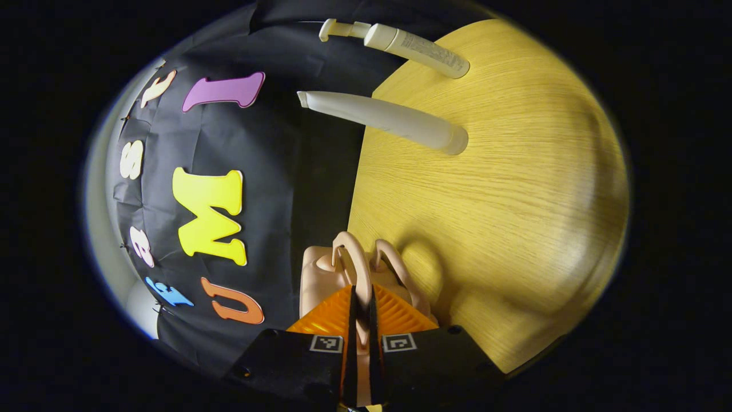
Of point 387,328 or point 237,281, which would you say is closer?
point 387,328

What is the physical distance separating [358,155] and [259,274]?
54.7cm

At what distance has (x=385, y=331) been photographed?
0.078 m

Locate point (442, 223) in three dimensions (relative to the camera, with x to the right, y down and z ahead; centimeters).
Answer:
(9.8, 2.2, 21.4)

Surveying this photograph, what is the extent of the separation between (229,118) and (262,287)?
638 millimetres

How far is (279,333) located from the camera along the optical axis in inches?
2.47

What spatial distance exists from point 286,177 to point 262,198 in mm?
97

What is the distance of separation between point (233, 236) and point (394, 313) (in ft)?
1.811

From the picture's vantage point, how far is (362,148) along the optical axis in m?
0.498

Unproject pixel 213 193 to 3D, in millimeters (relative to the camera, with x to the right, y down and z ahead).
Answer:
(-449, -49, 397)

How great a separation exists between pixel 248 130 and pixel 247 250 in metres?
0.411

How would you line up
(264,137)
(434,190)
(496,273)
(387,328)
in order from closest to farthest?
(387,328) → (496,273) → (434,190) → (264,137)

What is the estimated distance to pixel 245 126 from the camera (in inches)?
14.83

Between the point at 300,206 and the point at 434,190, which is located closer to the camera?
the point at 434,190

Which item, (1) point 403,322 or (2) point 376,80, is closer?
(1) point 403,322

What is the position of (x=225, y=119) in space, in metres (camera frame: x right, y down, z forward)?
(-0.407, -0.291, 0.345)

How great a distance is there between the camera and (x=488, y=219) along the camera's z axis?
15.4 cm

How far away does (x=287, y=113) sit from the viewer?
40.9 cm

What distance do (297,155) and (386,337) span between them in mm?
487

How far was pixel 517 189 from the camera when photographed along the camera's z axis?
12.5 cm

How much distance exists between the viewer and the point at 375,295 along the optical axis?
11.9cm

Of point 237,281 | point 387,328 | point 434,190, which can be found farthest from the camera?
point 237,281

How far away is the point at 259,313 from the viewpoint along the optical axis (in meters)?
0.538
